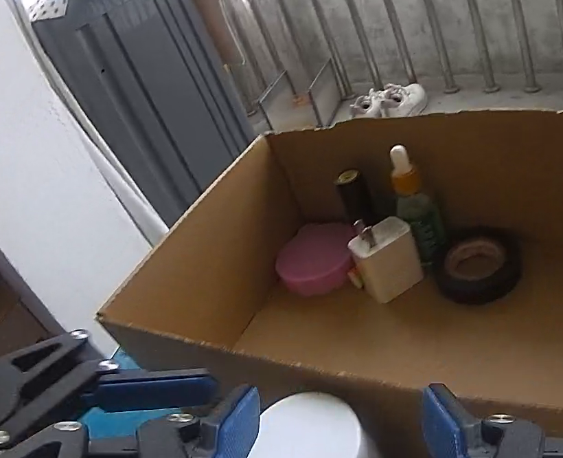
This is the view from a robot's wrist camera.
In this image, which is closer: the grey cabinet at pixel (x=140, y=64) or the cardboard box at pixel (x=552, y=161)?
the cardboard box
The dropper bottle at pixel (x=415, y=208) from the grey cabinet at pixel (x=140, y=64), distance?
106 centimetres
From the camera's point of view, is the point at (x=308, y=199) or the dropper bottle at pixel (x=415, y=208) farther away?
the point at (x=308, y=199)
